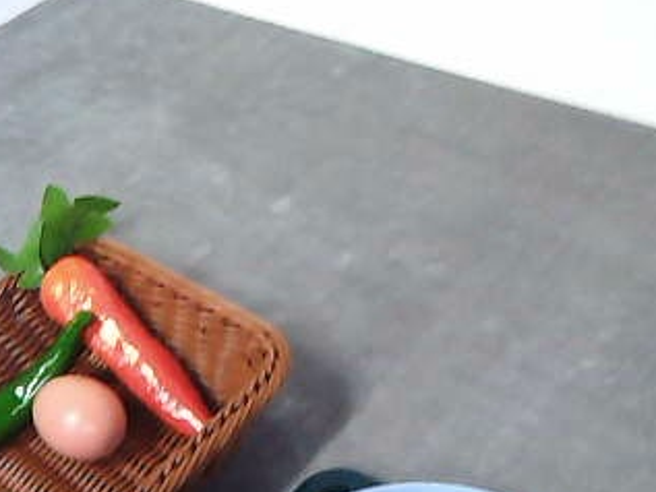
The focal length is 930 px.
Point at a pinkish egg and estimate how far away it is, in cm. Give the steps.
Pixel: (79, 416)
Endpoints: (34, 417), (125, 417)
Apparent span = 125 - 34 = 91 px
True span: about 4.8 cm
Depth = focal length * true span / apparent span = 930 * 4.8 / 91 = 49.1 cm
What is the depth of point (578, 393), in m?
0.529
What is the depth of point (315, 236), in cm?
65.0
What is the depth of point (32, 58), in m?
0.868
